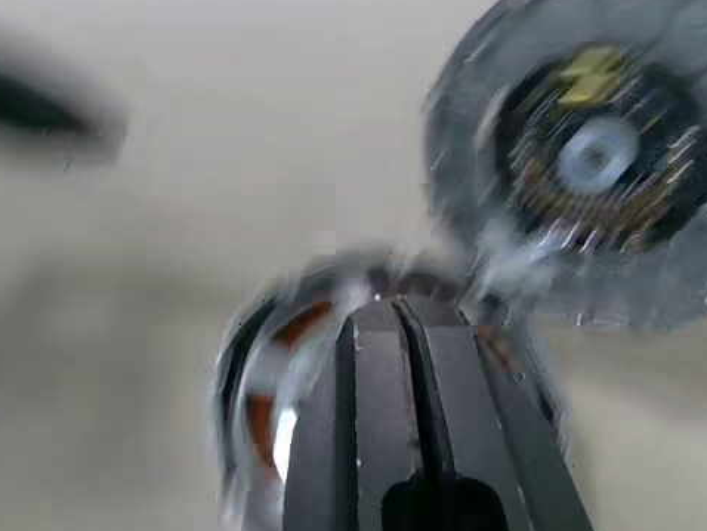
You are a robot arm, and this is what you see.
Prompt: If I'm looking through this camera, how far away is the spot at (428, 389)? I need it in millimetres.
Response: 74

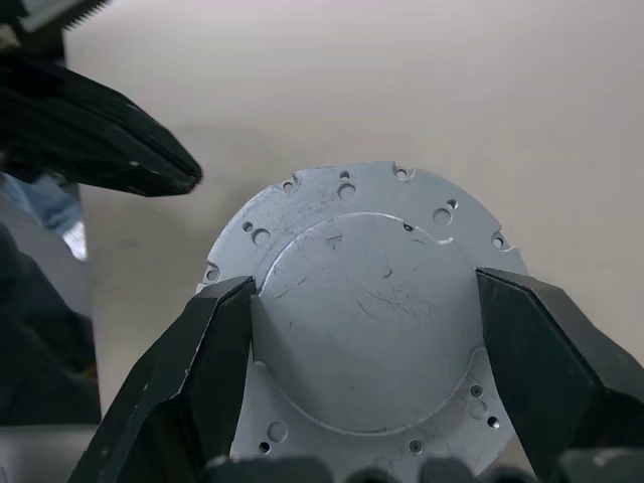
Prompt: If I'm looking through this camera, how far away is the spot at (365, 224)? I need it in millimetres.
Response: 101

